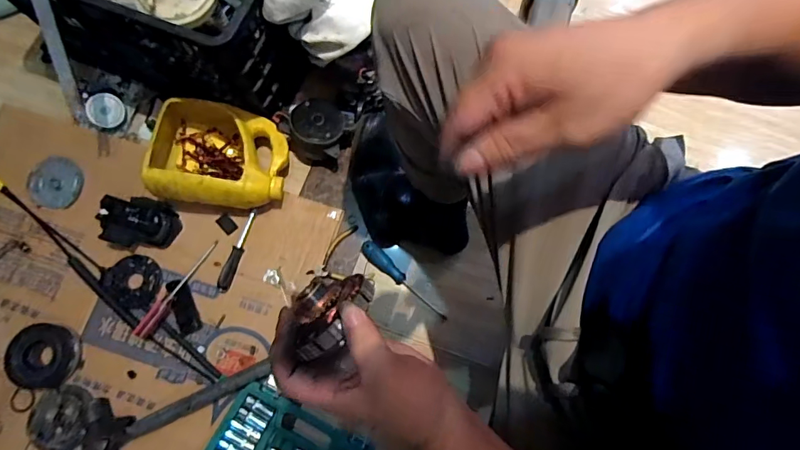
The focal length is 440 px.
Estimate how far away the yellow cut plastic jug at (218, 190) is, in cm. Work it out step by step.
Opposite edges: (145, 154), (289, 154)
Actual span ~ 25.7 cm
Span in pixels = 289 - 145 = 144 px
Depth = focal length * actual span / span in pixels = 440 * 25.7 / 144 = 78.5 cm
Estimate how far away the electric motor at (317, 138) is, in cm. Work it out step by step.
Opposite edges: (329, 101), (304, 160)
Actual span ~ 12.1 cm
Span in pixels = sqrt((329 - 304)**2 + (160 - 101)**2) = 64 px
Depth = focal length * actual span / span in pixels = 440 * 12.1 / 64 = 83.2 cm
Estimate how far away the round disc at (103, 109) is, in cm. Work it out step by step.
Opposite edges: (84, 110), (127, 110)
Actual span ~ 8.2 cm
Span in pixels = 127 - 84 = 43 px
Depth = focal length * actual span / span in pixels = 440 * 8.2 / 43 = 83.9 cm
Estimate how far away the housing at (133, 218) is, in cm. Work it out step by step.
Opposite edges: (96, 218), (182, 224)
Actual span ~ 15.3 cm
Span in pixels = sqrt((182 - 96)**2 + (224 - 218)**2) = 86 px
Depth = focal length * actual span / span in pixels = 440 * 15.3 / 86 = 78.3 cm
